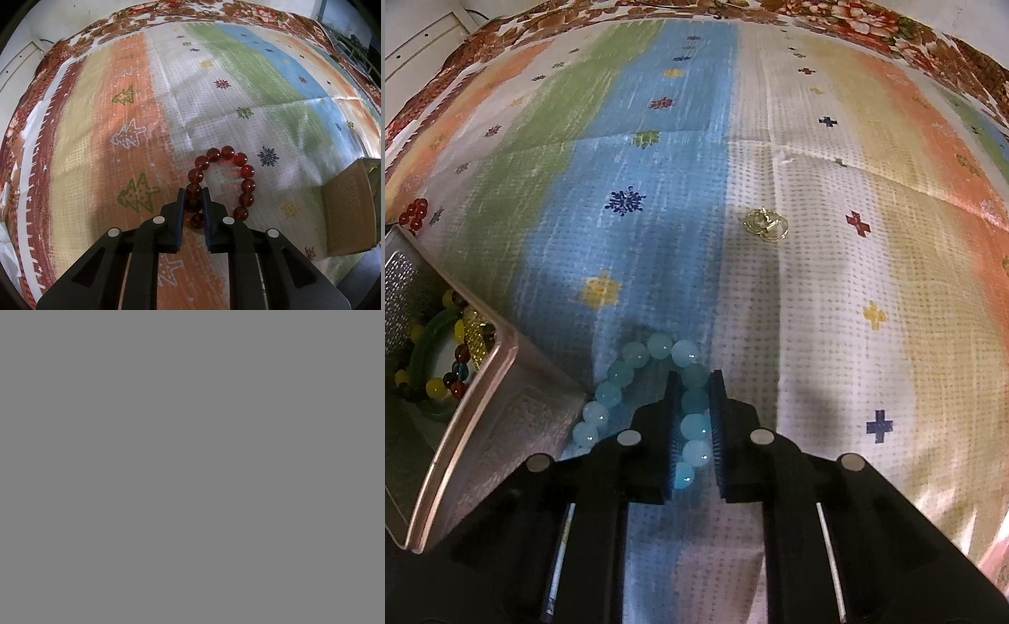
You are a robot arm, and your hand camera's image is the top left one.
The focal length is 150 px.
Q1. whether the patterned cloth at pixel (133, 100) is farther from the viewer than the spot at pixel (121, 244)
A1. Yes

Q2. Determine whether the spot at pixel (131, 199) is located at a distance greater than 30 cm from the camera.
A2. No

